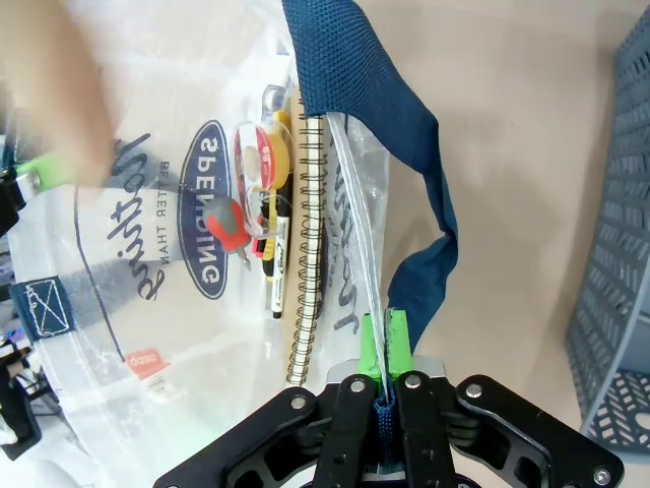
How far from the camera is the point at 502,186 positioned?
28.4 centimetres

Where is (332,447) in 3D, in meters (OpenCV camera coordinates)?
(0.001, 0.046, 0.079)

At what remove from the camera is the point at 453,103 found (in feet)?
0.94

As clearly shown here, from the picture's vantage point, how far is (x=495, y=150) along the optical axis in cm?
28.2

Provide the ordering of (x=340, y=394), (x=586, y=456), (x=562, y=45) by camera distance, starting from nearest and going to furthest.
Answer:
(x=586, y=456), (x=340, y=394), (x=562, y=45)

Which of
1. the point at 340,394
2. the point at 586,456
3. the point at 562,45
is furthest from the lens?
the point at 562,45

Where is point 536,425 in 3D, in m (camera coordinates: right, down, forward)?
(0.053, 0.045, 0.077)

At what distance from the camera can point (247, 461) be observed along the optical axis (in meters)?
0.08

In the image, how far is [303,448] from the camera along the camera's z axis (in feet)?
0.32

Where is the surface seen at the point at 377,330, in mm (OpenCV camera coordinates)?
(16, 27, 122)

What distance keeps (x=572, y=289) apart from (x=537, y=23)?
240 millimetres

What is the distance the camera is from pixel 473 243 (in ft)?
0.97

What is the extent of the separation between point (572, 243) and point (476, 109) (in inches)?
5.57

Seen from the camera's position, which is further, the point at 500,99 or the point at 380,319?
the point at 500,99

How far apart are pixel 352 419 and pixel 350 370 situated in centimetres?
2.7

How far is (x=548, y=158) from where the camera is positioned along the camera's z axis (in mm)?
267

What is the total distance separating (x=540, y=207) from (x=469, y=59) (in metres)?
0.14

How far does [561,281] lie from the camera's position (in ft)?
0.90

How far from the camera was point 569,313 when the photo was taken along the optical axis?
0.28 m

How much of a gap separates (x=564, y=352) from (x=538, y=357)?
0.03 m

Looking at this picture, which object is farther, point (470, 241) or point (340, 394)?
point (470, 241)

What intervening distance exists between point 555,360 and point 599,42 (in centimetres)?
29.8

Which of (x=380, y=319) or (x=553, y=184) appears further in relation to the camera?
(x=553, y=184)
